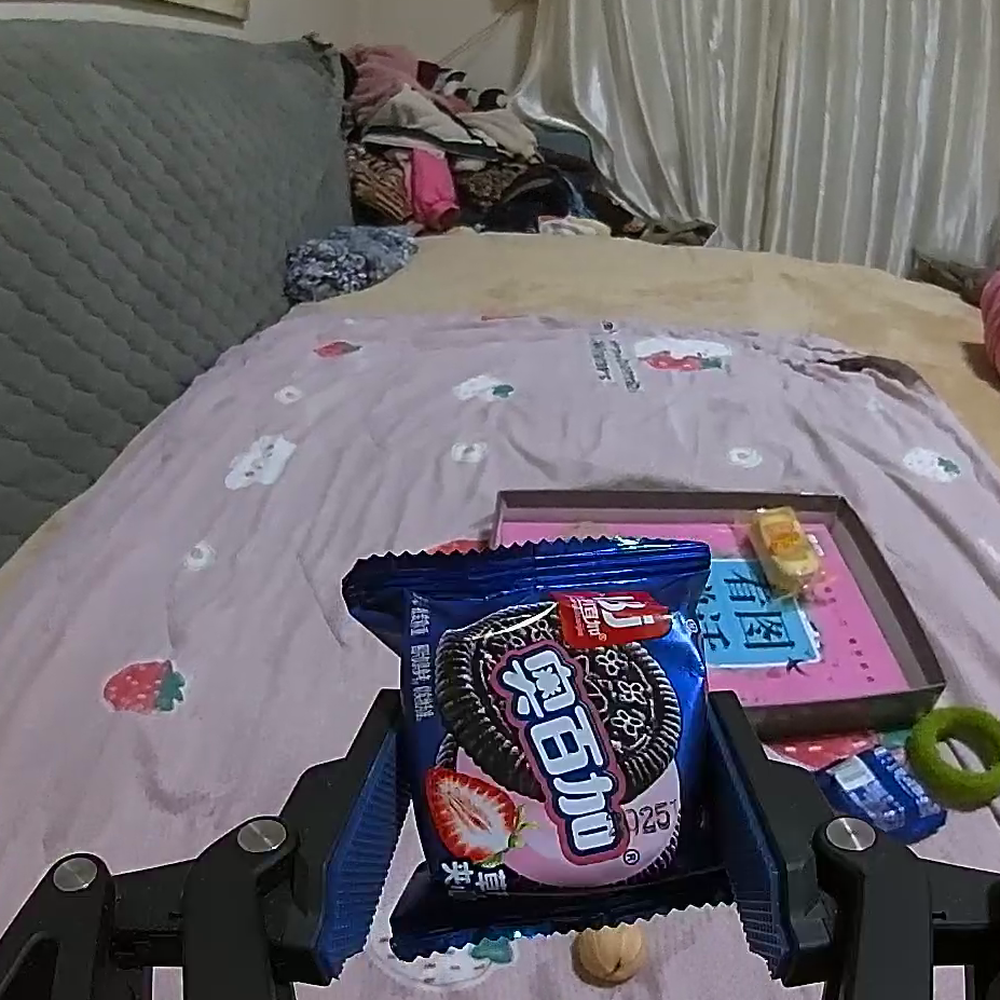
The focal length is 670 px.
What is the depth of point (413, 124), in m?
1.64
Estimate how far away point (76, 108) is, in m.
0.54
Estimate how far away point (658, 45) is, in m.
2.08
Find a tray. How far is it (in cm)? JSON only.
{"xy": [840, 658], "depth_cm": 44.4}
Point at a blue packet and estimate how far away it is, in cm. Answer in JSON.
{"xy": [552, 668], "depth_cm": 10.8}
